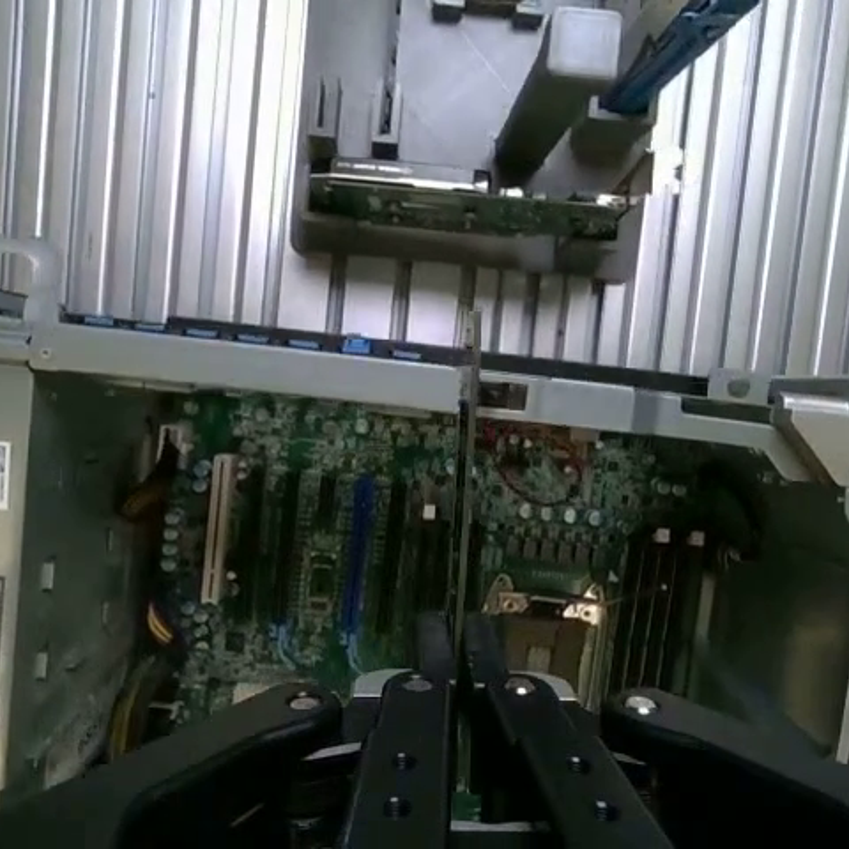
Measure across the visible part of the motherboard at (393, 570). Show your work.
Physical size ~ 27.3 cm
Opposite edges: (156, 554), (617, 586)
Apparent size = sqrt((617 - 156)**2 + (586 - 554)**2) = 462 px
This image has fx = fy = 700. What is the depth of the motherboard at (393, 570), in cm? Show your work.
Depth = focal length * physical size / apparent size = 700 * 27.3 / 462 = 41.4 cm
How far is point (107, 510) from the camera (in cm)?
34.7
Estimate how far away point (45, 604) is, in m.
0.290
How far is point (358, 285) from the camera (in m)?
0.422
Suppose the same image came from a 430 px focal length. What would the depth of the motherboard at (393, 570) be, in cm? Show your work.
Depth = focal length * physical size / apparent size = 430 * 27.3 / 462 = 25.4 cm
